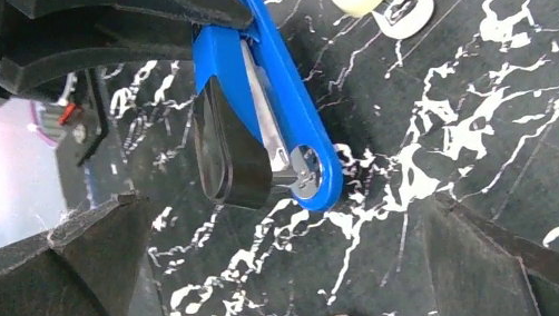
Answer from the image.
Operator: If I'm looking through this camera, how far away is the point at <297, 184>?
Robot: approximately 25.0 centimetres
Operator: Find the distance between the point at <256, 297> and the point at <68, 302>.
Robot: approximately 22.6 centimetres
Operator: From where this photo was taken, how far away is the point at <434, 22>?
Robot: approximately 23.9 centimetres
Operator: Depth to the point at <333, 303>, please.
Robot: approximately 27.3 centimetres
Operator: What depth does the camera see the point at <365, 66> at?
Robot: approximately 26.8 centimetres
Operator: Which is the closer of the two, the point at <256, 297> or the point at <143, 152>?
Robot: the point at <256, 297>
